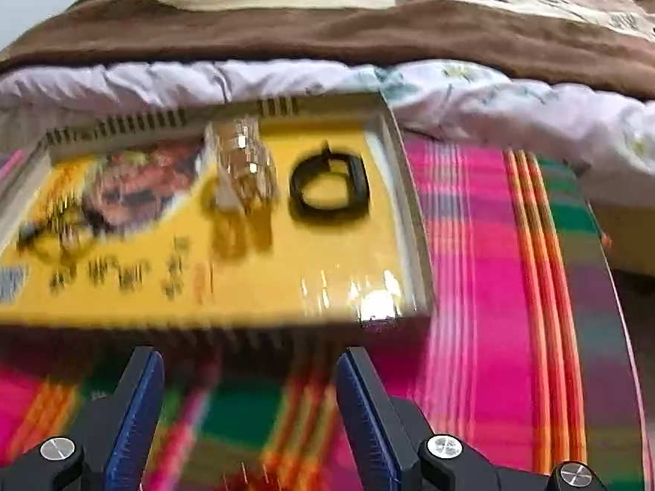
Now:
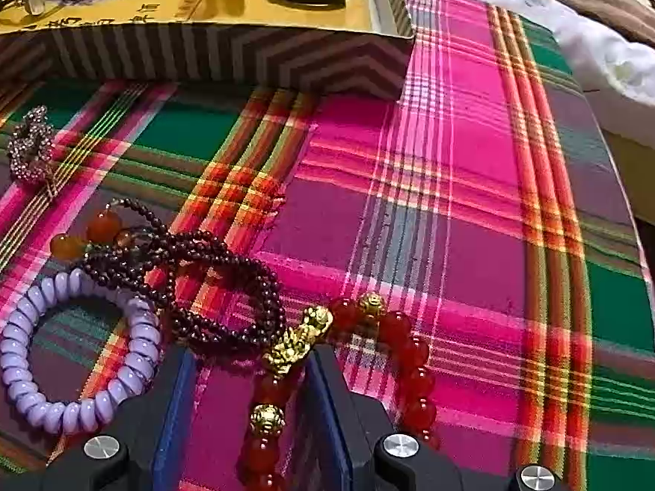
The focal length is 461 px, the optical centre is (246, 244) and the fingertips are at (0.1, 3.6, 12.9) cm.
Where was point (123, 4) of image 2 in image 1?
[156, 240]
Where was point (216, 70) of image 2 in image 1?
[256, 344]
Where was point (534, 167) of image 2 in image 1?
[549, 389]
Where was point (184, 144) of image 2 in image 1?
[240, 430]
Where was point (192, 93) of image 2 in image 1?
[238, 364]
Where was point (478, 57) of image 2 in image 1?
[500, 253]
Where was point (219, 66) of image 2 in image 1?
[258, 341]
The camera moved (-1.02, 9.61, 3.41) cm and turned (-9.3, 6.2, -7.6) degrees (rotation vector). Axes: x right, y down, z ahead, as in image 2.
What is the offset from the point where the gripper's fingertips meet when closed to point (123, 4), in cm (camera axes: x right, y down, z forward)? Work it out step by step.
Match in image 1: (156, 240)
Lens distortion: too large to triangulate
Depth ~ 27.2 cm
Right of the camera ~ -8.2 cm
Down from the camera ~ -16.1 cm
From the fingertips = (right, down, depth) - fingertips = (-8.2, -16.1, 27.2) - (0.1, 3.6, 12.9) = (-8.3, -19.7, 14.3) cm
Between the fingers? no
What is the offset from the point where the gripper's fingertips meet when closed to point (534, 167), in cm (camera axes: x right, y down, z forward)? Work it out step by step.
Match in image 1: (549, 389)
Lens distortion: too large to triangulate
Depth ~ 18.4 cm
Right of the camera ~ 13.5 cm
Down from the camera ~ -3.7 cm
From the fingertips = (right, down, depth) - fingertips = (13.5, -3.7, 18.4) - (0.1, 3.6, 12.9) = (13.4, -7.3, 5.5) cm
Between the fingers? no
